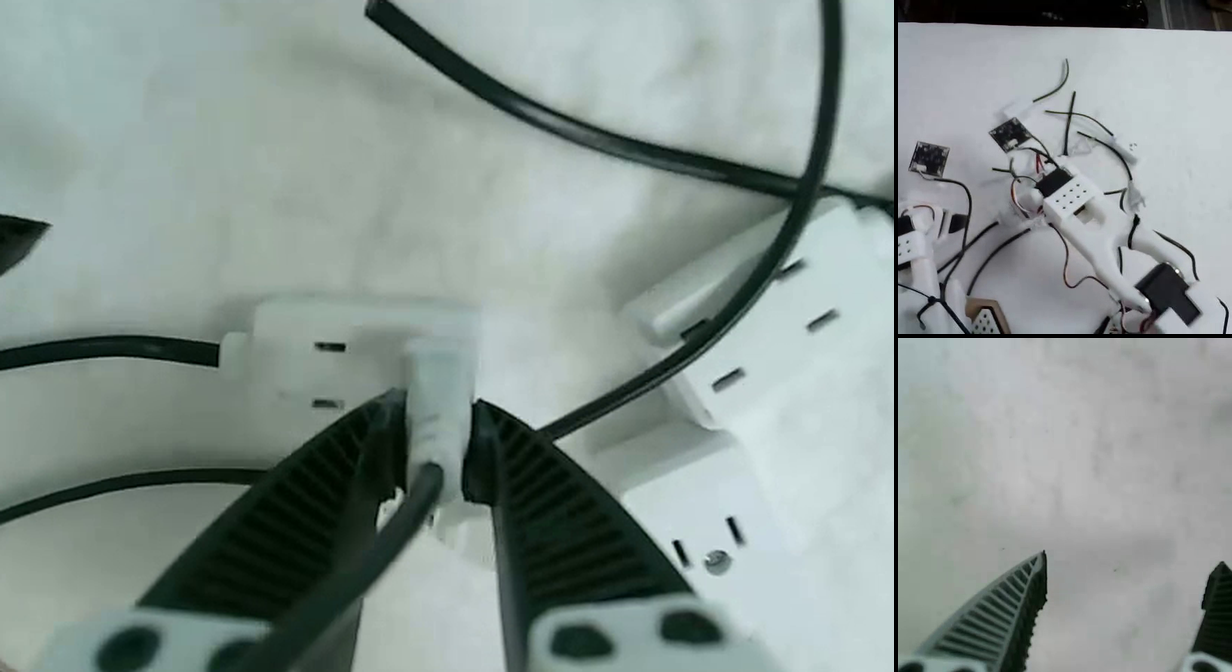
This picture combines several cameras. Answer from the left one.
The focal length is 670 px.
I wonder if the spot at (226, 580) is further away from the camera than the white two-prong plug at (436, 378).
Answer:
no
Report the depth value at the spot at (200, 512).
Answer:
15.9 cm
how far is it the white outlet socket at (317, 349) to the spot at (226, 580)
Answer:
6.8 cm
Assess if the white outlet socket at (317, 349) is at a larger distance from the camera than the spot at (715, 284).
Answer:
yes
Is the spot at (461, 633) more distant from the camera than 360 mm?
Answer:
no
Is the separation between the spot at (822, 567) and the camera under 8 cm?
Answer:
no
